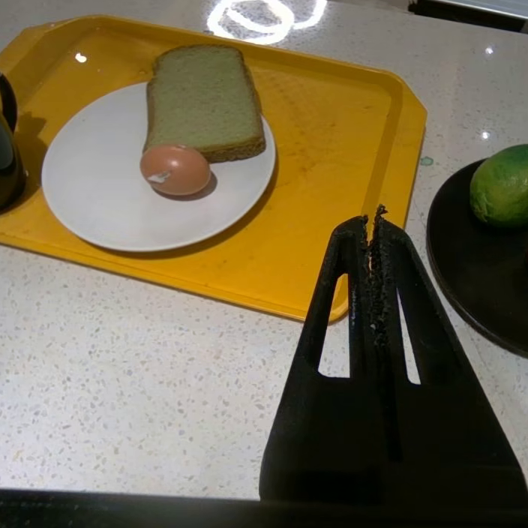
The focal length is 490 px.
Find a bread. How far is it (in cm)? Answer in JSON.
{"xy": [201, 91], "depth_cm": 45.5}
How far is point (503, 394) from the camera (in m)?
0.358
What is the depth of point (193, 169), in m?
0.399
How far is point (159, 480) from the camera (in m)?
0.318
